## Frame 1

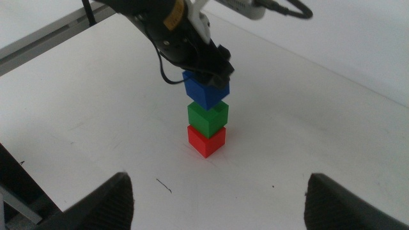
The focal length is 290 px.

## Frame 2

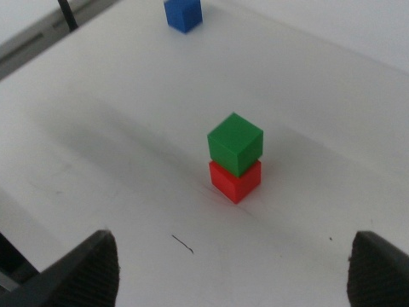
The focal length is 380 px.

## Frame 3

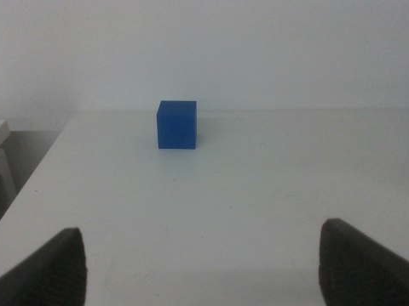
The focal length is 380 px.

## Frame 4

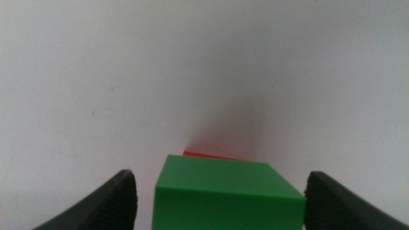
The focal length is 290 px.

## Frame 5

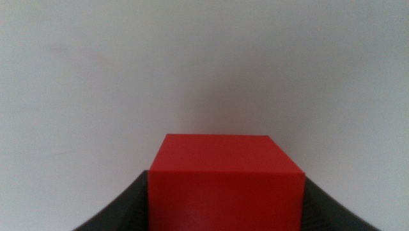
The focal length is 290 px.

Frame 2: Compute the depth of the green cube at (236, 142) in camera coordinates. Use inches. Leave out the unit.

17.9

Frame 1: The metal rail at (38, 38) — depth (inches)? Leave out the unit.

31.4

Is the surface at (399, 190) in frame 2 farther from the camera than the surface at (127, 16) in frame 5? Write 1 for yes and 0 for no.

1

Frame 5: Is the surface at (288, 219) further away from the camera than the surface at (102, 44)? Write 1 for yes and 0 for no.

0

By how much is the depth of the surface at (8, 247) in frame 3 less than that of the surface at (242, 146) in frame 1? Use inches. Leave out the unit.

7.4

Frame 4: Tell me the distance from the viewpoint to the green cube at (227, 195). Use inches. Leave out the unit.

3.7

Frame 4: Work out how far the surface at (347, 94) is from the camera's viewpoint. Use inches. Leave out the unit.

7.6

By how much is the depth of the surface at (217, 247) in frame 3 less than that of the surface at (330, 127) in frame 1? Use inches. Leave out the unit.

8.9

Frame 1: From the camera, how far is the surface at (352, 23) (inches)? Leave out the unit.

23.6

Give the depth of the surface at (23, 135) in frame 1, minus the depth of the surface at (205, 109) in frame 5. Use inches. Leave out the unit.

16.3

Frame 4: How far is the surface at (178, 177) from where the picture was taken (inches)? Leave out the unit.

4.3

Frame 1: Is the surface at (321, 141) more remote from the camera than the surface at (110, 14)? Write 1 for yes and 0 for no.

0

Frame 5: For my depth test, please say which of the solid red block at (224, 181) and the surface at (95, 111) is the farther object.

surface at (95, 111)

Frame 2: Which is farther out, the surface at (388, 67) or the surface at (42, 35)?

surface at (42, 35)

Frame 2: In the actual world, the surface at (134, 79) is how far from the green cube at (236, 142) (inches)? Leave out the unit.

12.2

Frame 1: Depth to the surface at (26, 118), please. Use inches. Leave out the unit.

23.1

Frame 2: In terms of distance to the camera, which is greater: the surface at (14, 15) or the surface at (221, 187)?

surface at (14, 15)

